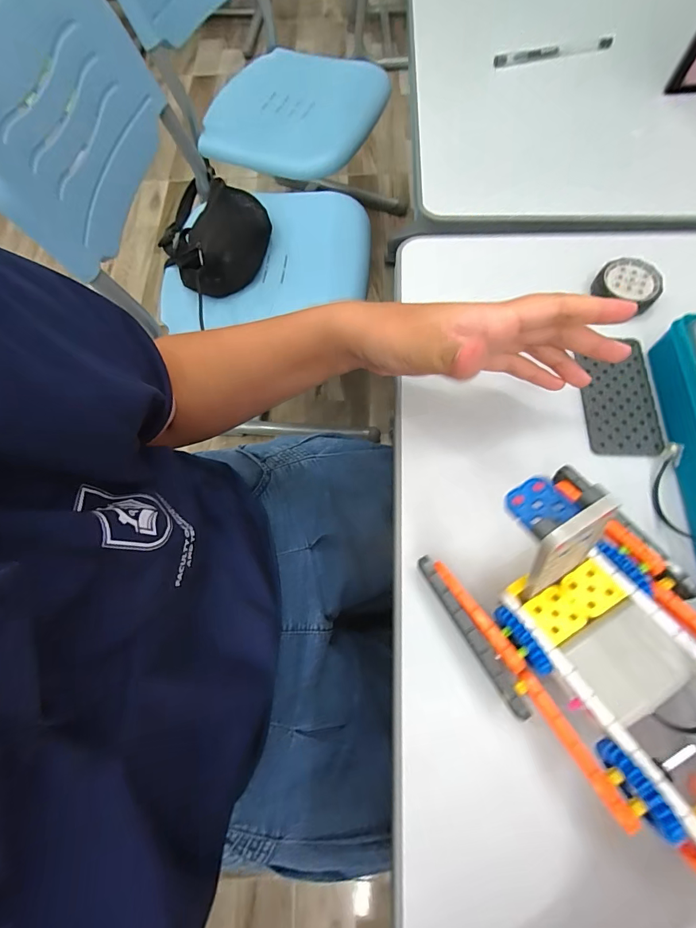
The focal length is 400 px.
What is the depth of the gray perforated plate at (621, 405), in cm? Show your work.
Opposite edges: (625, 340), (654, 457)
Real size parallel to the image plane ~ 9.1 cm
Size in the image = sqrt((654 - 625)**2 + (457 - 340)**2) = 121 px
Depth = focal length * real size / size in the image = 400 * 9.1 / 121 = 30.1 cm
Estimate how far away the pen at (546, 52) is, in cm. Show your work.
Opposite edges: (492, 63), (613, 41)
Real size parallel to the image plane ~ 13.7 cm
Size in the image = sqrt((613 - 492)**2 + (63 - 41)**2) = 123 px
Depth = focal length * real size / size in the image = 400 * 13.7 / 123 = 44.6 cm
